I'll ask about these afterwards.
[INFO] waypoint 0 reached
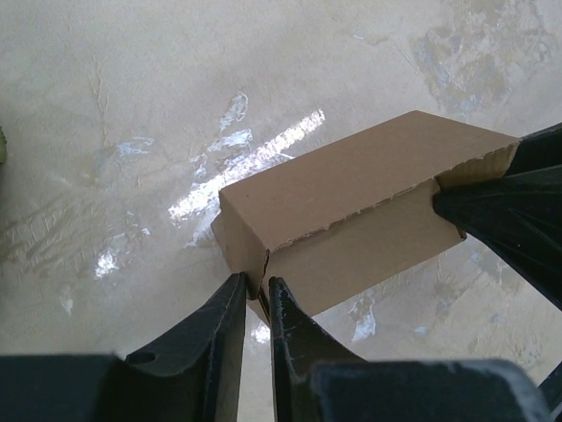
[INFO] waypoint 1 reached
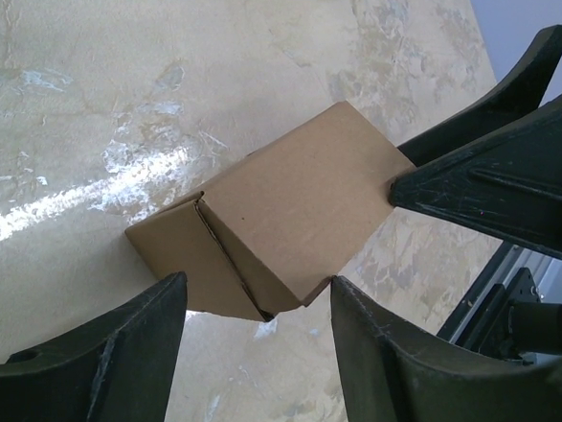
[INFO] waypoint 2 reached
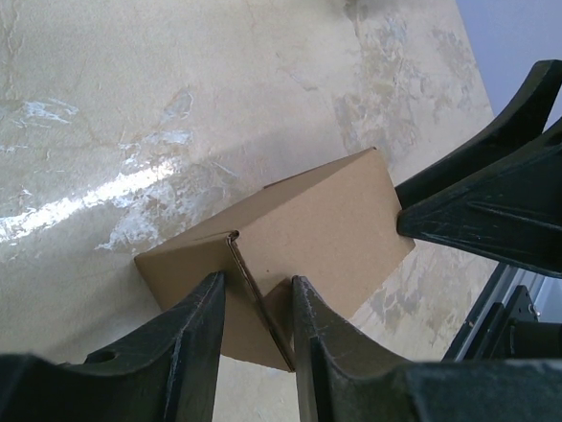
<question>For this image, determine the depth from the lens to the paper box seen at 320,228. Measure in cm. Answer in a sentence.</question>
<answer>From where the picture was taken, the paper box seen at 320,228 is about 16.1 cm away.</answer>
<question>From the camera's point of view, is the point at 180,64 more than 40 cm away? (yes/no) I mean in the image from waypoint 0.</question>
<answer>no</answer>
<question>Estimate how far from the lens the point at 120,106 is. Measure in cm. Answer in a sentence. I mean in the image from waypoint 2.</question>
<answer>The distance between the lens and the point at 120,106 is 21.9 cm.</answer>
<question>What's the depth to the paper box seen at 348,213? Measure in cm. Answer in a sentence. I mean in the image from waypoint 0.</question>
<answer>As far as I can tell, the paper box seen at 348,213 is 13.1 cm from the camera.</answer>
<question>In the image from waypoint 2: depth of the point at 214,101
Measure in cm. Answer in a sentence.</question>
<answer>From where the picture was taken, the point at 214,101 is about 26.2 cm away.</answer>
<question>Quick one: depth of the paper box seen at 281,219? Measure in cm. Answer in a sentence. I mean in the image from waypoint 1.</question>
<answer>The camera is separated from the paper box seen at 281,219 by 15.1 cm.</answer>
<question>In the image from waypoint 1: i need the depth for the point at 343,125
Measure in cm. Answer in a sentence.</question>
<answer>The distance from the camera to the point at 343,125 comes out to 19.4 cm.</answer>
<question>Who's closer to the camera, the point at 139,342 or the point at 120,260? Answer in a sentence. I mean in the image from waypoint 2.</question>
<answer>Out of the point at 139,342 and the point at 120,260, closest to the camera is the point at 139,342.</answer>
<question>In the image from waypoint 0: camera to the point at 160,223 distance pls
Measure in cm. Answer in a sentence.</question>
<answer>The distance from the camera to the point at 160,223 comes out to 25.3 cm.</answer>
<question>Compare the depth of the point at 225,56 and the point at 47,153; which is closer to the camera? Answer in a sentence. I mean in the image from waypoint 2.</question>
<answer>In the depth comparison of the point at 225,56 and the point at 47,153, the closer one is the point at 47,153.</answer>
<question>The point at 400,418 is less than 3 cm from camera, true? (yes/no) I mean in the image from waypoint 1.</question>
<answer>no</answer>
